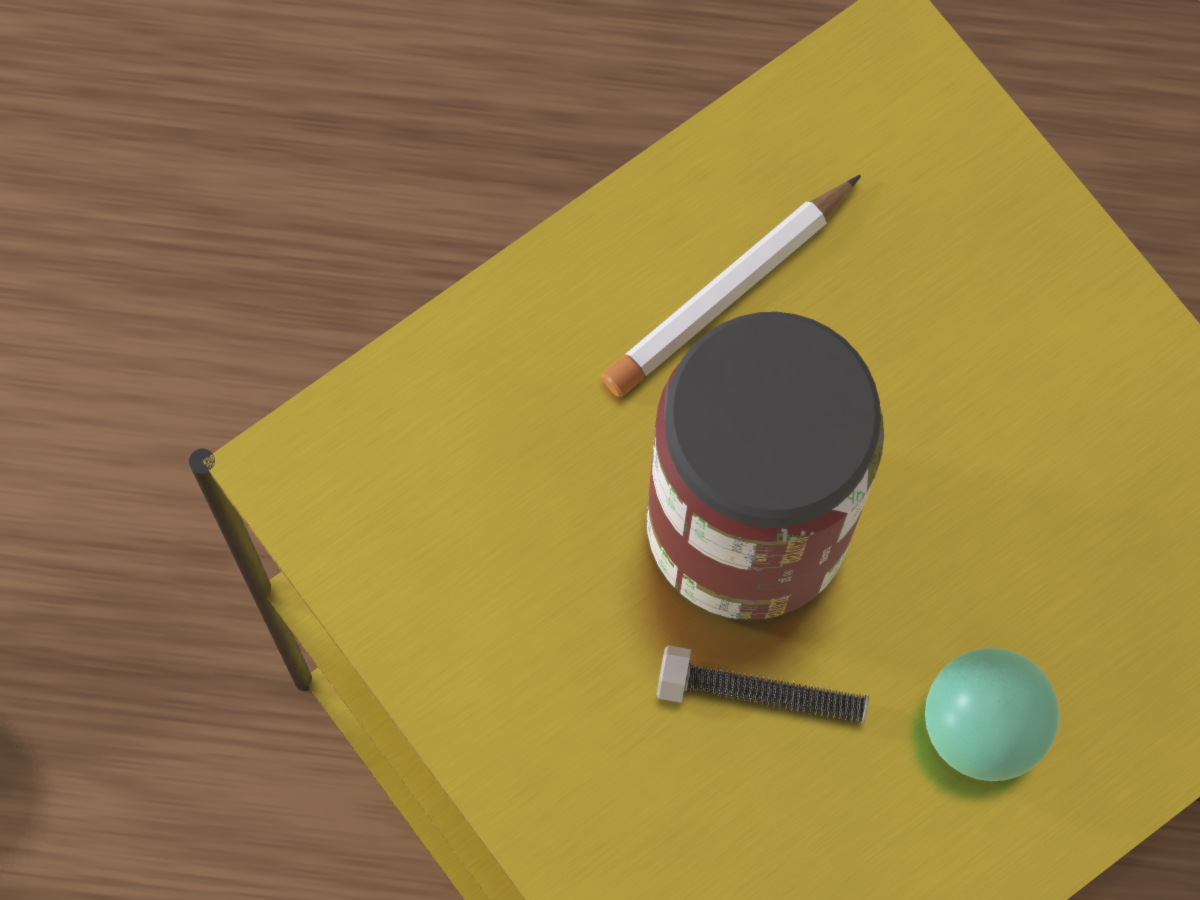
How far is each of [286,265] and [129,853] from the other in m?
0.290

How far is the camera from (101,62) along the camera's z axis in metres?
1.476

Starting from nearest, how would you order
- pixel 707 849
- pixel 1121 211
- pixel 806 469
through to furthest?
pixel 806 469 → pixel 707 849 → pixel 1121 211

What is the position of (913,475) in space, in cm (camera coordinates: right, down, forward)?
(10.5, 0.9, 101.3)

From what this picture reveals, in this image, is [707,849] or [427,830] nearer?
[707,849]

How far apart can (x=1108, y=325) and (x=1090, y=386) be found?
0.023m

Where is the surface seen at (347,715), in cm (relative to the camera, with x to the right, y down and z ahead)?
(-11.6, 12.2, 138.4)

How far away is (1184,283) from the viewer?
1.451 metres

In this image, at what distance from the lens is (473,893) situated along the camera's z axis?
4.472 feet

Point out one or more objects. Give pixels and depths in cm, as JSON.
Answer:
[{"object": "jar", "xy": [762, 464], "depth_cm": 87.2}, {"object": "pencil", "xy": [723, 290], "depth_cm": 102.0}]

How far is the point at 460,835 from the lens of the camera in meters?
1.175

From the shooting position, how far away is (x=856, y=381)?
0.879 meters

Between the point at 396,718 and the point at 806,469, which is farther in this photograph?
the point at 396,718

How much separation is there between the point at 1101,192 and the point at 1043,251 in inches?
17.37

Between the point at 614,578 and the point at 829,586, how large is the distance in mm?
72

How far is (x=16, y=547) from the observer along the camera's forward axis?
55.59 inches

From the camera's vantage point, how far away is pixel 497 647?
3.270 feet

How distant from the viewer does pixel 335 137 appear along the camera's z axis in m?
1.467
